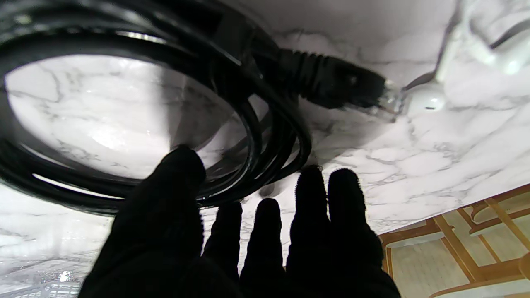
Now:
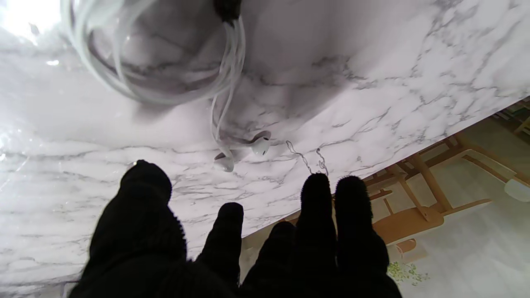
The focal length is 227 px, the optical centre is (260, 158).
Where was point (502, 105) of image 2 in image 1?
out of view
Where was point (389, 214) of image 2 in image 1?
out of view
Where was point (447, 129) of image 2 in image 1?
out of view
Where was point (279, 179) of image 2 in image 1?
[460, 153]
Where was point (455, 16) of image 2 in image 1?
out of view
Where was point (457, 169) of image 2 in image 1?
out of view
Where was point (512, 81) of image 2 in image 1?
out of view
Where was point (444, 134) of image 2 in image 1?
out of view
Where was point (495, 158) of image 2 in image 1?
out of view
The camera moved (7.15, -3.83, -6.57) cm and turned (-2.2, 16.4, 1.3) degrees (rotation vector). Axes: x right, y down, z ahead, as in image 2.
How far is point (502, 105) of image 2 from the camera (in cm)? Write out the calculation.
Match in image 1: out of view, so can't triangulate
Estimated depth ≈ 28.8 cm
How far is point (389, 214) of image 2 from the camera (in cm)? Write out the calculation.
Match in image 1: out of view, so can't triangulate
Estimated depth ≈ 55.7 cm
